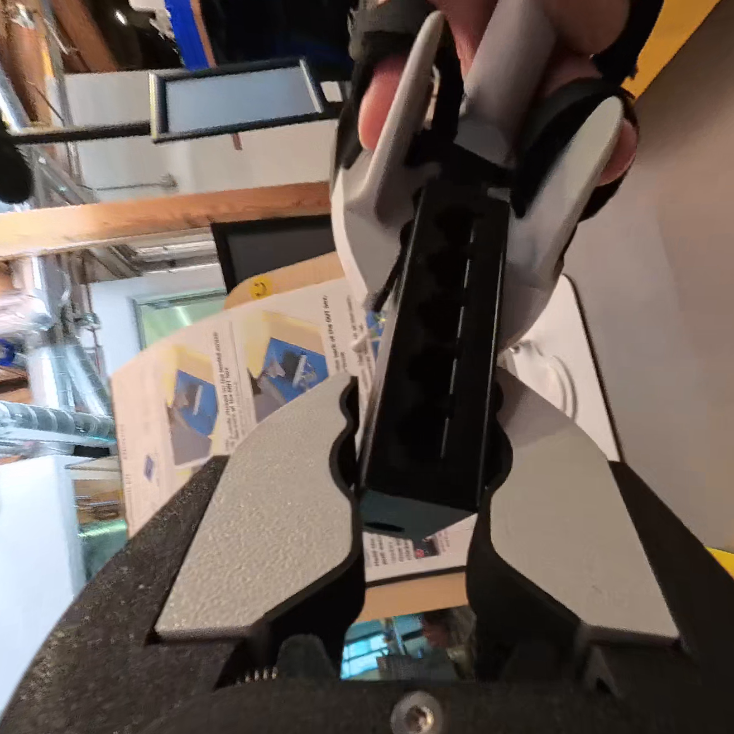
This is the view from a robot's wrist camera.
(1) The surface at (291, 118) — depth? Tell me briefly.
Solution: About 879 mm.
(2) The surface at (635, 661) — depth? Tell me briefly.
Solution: About 52 mm.
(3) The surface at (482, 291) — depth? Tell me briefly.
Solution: About 108 mm.
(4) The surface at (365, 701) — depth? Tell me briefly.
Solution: About 48 mm.
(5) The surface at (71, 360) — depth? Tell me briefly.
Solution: About 3539 mm.
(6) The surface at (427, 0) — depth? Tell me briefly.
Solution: About 140 mm.
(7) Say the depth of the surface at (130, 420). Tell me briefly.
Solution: Roughly 562 mm from the viewpoint.
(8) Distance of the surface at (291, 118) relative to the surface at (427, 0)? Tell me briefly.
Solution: Straight line: 824 mm.
